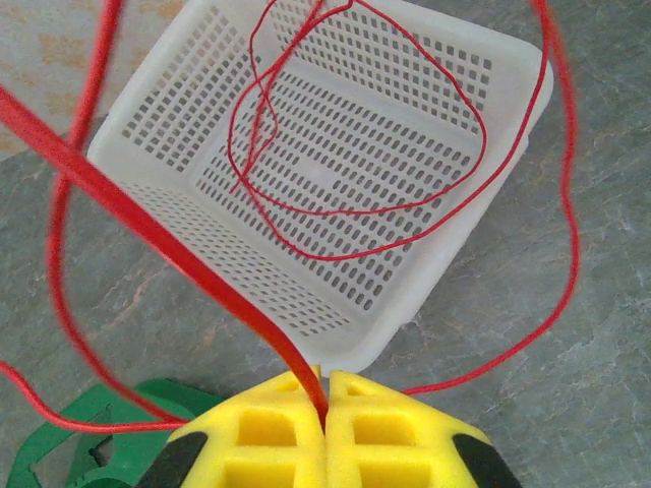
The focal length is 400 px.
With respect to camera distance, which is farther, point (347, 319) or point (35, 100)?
point (35, 100)

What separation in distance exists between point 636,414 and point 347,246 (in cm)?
25.4

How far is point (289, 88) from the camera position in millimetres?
454

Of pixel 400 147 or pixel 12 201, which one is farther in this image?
pixel 12 201

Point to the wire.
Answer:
(175, 247)

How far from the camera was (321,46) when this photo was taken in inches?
15.88

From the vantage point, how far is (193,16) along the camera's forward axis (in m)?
0.40

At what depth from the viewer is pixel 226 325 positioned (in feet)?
1.34

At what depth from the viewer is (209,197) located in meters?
0.45

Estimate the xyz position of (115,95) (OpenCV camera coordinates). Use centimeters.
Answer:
(-29.2, -19.9, 53.8)

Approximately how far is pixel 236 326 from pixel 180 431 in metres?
0.35

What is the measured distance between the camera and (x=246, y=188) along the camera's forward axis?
0.43 m

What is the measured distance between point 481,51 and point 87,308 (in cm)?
49.7

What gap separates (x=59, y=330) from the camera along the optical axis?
1.588ft

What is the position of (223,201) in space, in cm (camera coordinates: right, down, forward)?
(-11.9, -4.4, 44.4)

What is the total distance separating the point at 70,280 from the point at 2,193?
0.23 m

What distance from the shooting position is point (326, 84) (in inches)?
17.17
